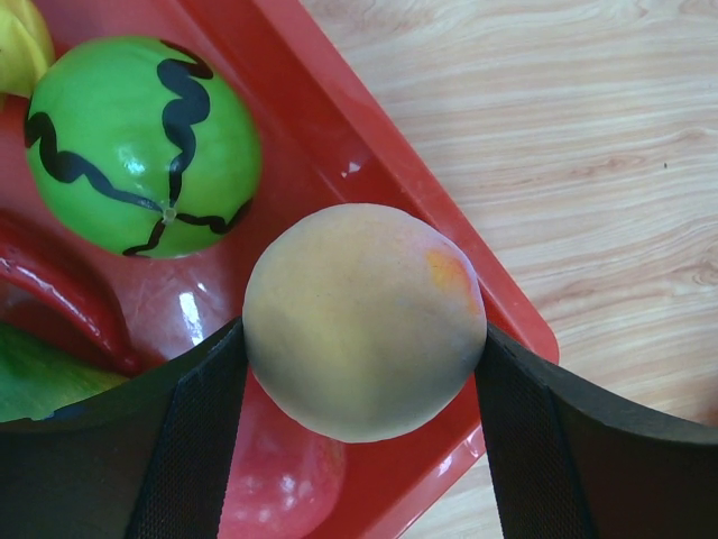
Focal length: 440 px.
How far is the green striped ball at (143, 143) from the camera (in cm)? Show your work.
True size: about 7.4 cm
Opposite edges: (143, 37), (143, 255)
Size in the image = 255 - 37 = 218 px
Distance = focal length * true size / size in the image = 440 * 7.4 / 218 = 14.9 cm
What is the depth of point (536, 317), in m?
0.181
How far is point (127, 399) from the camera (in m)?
0.082
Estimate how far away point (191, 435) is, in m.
0.098
